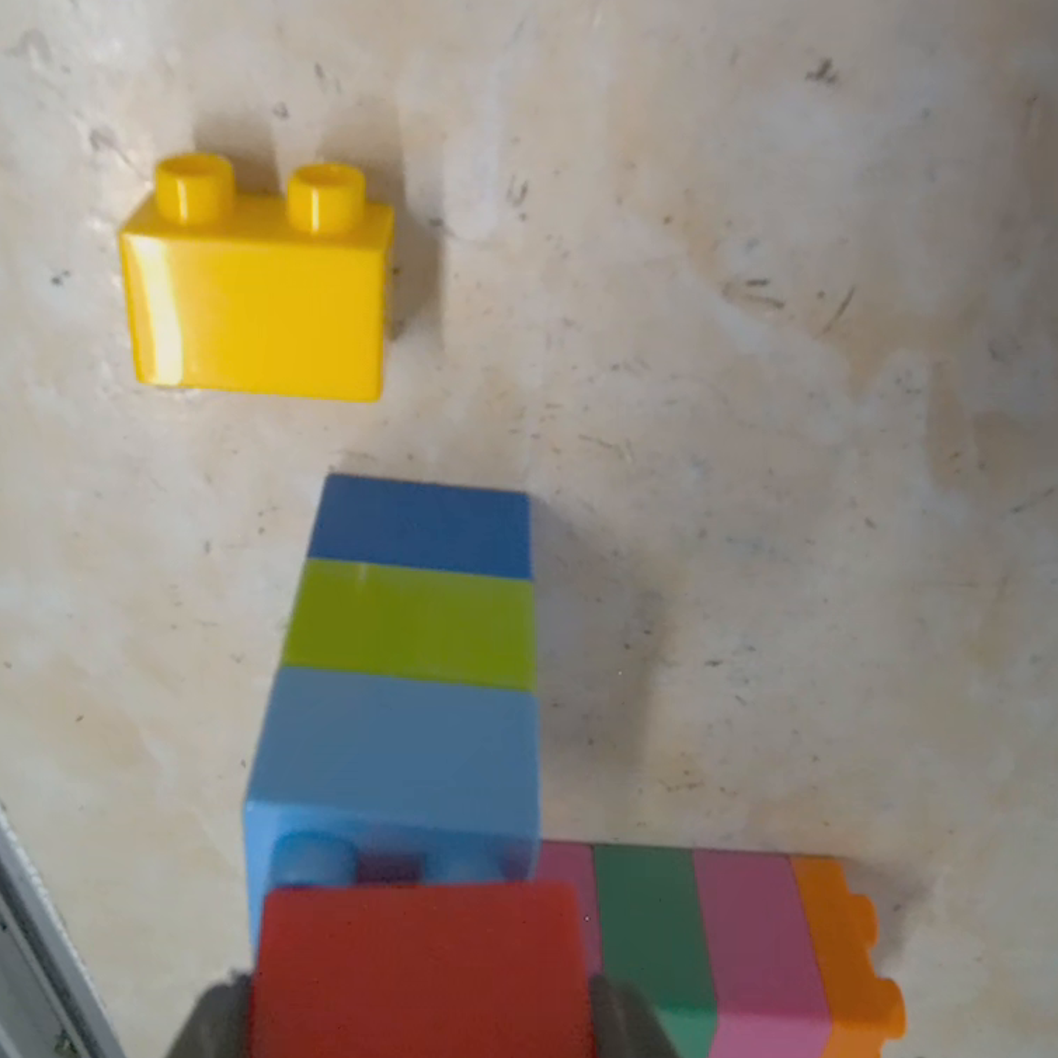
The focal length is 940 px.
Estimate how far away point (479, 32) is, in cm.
11.0
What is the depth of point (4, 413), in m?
0.144
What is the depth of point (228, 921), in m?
0.211
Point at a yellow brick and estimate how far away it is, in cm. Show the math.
Position in the image: (256, 279)
Endpoints: (123, 265), (386, 285)
Apparent size = sqrt((386 - 123)^2 + (285 - 265)^2) = 264 px
True size ≈ 3.2 cm
Distance from the camera = focal length * true size / apparent size = 940 * 3.2 / 264 = 11.4 cm
